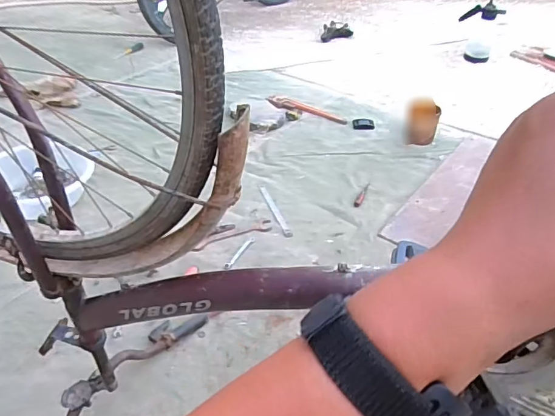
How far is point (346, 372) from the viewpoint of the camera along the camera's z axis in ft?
0.557

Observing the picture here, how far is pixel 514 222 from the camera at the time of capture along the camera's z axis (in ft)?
0.552

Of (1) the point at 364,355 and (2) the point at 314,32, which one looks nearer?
(1) the point at 364,355

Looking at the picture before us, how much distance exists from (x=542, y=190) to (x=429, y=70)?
245.2 cm

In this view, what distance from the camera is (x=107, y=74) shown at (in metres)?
2.131

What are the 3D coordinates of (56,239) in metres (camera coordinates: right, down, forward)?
(-0.294, 0.042, 0.616)

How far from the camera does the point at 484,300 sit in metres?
0.165

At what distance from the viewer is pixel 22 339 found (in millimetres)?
1089

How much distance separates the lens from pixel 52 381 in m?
1.037

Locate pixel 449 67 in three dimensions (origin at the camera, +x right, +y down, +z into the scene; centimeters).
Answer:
(90.3, -74.0, 242.8)

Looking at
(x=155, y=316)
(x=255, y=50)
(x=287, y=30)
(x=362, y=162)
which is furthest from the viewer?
(x=287, y=30)

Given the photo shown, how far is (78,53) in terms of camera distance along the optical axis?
2174mm

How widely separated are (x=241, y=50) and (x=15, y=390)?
1862mm

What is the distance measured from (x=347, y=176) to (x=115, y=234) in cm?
118.1

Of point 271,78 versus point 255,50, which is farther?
point 255,50

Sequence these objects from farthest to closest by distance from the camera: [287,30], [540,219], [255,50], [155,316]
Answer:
1. [287,30]
2. [255,50]
3. [155,316]
4. [540,219]

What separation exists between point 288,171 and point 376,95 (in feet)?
2.621

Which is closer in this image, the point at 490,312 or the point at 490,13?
the point at 490,312

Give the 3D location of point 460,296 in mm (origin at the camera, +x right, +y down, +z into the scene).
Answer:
(66, 32, 167)

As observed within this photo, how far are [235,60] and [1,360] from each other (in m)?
1.691

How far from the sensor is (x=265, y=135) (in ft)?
5.875

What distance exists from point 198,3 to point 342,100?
5.705ft

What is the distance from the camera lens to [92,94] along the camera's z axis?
1935 mm
